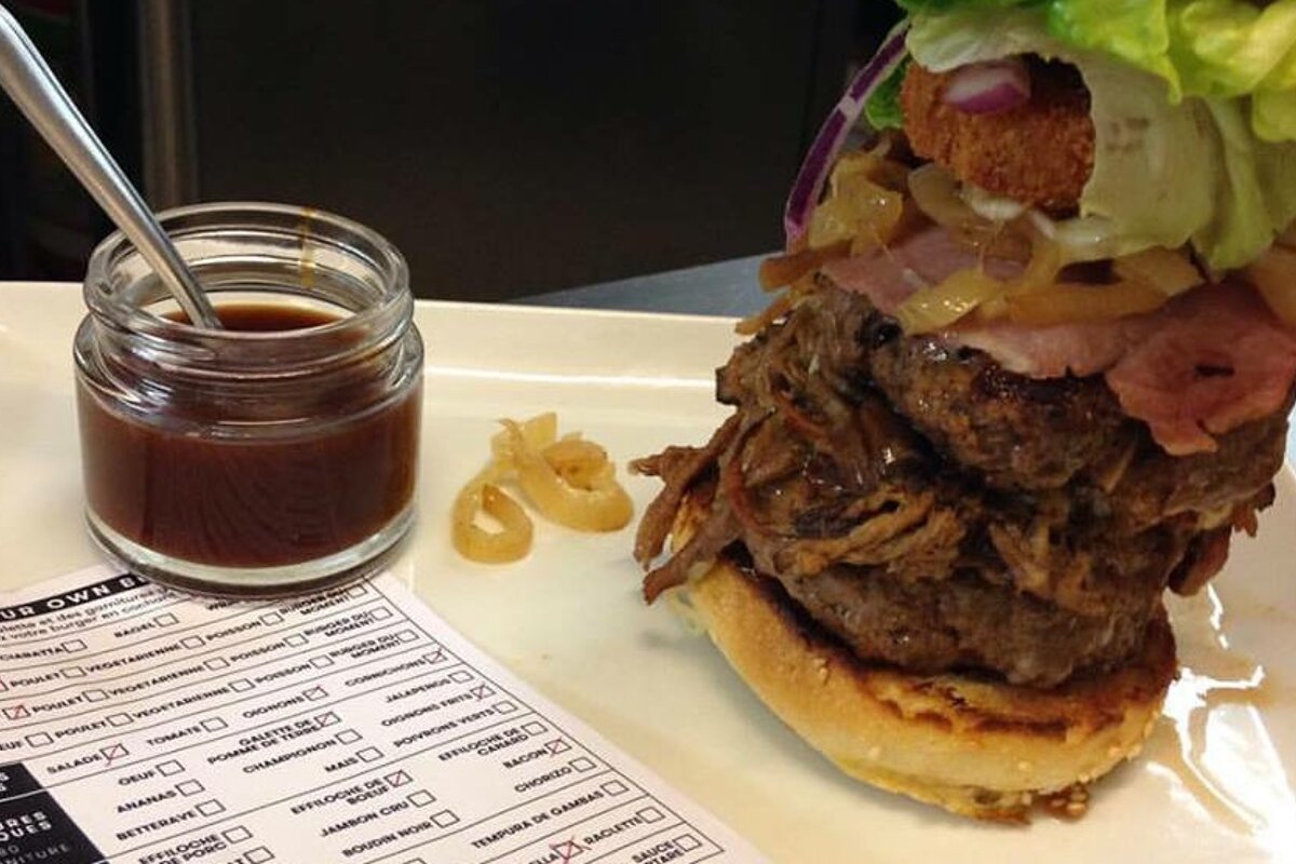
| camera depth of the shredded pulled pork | 49.1 cm |
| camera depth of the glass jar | 53.2 cm |
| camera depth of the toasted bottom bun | 50.2 cm |
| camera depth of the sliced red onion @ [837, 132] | 53.4 cm |
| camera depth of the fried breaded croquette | 47.5 cm |
